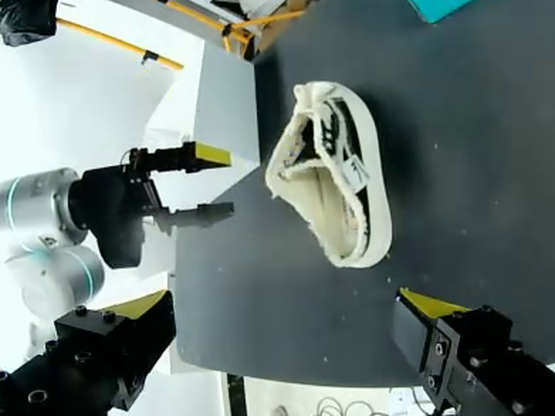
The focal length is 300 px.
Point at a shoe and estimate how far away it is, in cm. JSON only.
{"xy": [348, 166], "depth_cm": 31.0}
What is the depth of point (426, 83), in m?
0.322
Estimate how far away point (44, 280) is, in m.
0.274
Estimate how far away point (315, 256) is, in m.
0.400
